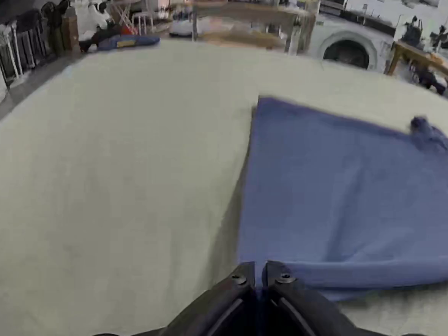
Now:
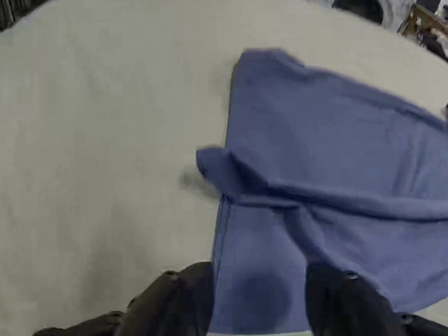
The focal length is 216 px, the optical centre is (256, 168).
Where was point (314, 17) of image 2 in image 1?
[310, 68]
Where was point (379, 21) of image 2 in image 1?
[365, 66]
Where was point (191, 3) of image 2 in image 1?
[215, 64]
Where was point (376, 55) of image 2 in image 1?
[352, 93]
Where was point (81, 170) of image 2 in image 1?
[169, 157]
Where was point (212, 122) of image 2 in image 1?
[243, 137]
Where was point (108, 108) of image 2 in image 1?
[180, 128]
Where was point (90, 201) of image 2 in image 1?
[177, 171]
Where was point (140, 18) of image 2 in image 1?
[183, 75]
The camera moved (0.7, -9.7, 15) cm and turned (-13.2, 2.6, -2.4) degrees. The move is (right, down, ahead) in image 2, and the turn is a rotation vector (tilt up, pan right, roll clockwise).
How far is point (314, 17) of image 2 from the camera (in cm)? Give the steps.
Match in image 1: (310, 68)
Lens distortion: too large to triangulate
Depth by eye ≈ 47.8 cm
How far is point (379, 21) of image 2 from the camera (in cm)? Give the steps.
Match in image 1: (365, 66)
Lens distortion: too large to triangulate
Depth by eye ≈ 101.9 cm
